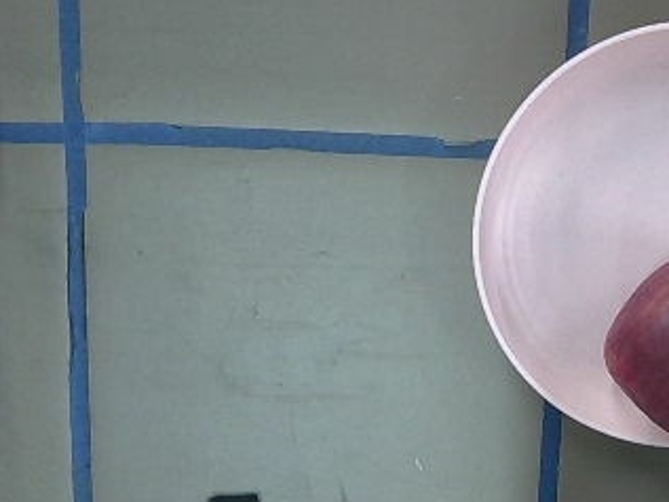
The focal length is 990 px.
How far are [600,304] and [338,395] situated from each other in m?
0.137

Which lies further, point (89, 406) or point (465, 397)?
point (89, 406)

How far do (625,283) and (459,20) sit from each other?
0.481 feet

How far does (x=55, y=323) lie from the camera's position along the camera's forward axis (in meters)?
0.512

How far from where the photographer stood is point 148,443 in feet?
1.687

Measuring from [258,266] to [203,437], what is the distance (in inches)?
3.65

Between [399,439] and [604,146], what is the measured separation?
176 mm

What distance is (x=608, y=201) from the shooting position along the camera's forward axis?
45.4 centimetres

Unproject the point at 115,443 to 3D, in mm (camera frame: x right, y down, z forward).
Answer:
(-109, 98, 517)

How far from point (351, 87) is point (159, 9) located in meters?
0.095

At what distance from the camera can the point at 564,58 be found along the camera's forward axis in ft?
1.481

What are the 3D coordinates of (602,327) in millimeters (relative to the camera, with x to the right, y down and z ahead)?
(128, 37, 461)

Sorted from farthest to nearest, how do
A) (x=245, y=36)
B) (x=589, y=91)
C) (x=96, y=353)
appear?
(x=96, y=353) > (x=245, y=36) > (x=589, y=91)

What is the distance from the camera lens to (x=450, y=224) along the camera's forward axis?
18.59 inches

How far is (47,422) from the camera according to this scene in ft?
1.710

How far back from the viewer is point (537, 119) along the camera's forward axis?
44.3 centimetres

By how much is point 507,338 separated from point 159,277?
17.3 centimetres

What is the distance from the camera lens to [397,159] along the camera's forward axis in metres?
0.472

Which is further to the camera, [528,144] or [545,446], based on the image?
[545,446]

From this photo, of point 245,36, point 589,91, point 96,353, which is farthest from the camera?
point 96,353

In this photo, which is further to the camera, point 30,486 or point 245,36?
point 30,486

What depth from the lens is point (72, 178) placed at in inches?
19.64

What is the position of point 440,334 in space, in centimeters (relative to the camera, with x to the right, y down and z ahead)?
(5.1, 4.1, 48.1)
